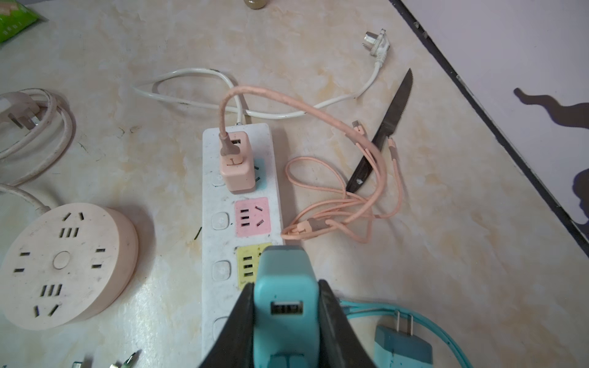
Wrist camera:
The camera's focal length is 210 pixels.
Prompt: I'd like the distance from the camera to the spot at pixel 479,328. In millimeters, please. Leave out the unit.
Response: 204

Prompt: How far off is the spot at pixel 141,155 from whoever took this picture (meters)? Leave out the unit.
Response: 0.256

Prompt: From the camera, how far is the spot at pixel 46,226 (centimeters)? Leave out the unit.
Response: 19.6

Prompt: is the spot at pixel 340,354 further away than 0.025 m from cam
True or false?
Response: True.

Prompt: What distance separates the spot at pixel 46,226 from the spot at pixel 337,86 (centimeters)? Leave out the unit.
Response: 36.3

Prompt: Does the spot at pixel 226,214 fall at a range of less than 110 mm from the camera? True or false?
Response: False.

